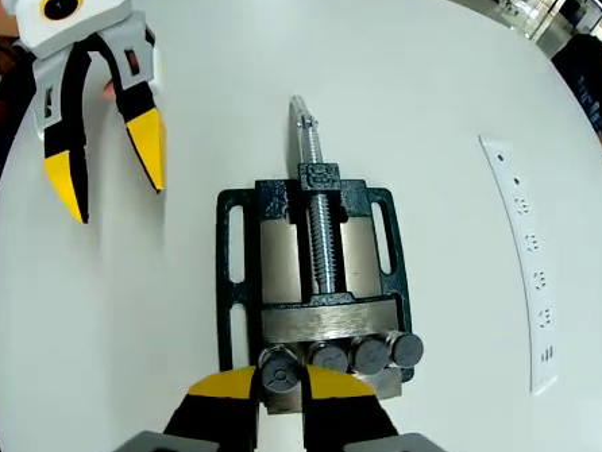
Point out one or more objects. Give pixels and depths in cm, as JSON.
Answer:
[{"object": "stopper", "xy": [280, 371], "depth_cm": 11.7}, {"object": "power strip", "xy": [523, 251], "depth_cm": 23.5}]

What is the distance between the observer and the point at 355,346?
137 millimetres

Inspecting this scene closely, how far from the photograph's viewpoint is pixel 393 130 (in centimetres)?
25.9

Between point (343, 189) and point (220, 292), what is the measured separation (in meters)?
0.112

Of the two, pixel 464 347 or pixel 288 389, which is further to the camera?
pixel 464 347

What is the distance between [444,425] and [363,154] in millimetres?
247

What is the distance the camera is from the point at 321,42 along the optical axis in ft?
0.975

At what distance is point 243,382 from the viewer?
0.086 m

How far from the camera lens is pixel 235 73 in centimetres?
26.1

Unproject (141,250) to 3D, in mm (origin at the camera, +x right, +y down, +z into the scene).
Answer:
(-120, 18, 191)

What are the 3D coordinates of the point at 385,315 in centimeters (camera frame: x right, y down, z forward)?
(5.0, 5.1, 15.6)

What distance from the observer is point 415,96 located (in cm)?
28.3

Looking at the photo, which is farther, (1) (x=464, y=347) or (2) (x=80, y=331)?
(1) (x=464, y=347)

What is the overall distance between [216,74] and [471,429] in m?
0.423

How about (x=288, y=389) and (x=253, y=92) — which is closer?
(x=288, y=389)

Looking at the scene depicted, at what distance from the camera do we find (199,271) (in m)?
0.192

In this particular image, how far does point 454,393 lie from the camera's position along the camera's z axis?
0.182 metres

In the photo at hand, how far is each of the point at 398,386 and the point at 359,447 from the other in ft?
0.349
